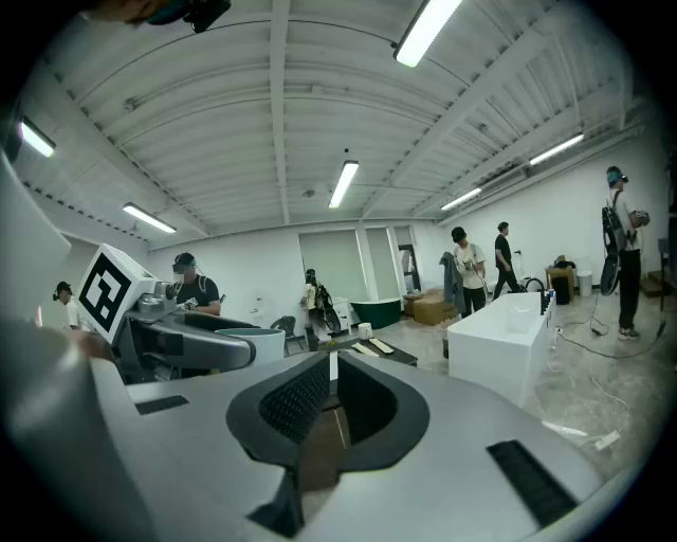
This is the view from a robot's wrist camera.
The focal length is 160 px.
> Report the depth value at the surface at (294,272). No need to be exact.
362 cm.
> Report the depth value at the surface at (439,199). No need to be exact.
336 cm.
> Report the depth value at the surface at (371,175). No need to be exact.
257 cm.
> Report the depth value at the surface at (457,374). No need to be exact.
113 cm.
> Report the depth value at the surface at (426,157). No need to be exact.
213 cm.
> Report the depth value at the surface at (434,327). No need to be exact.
269 cm.
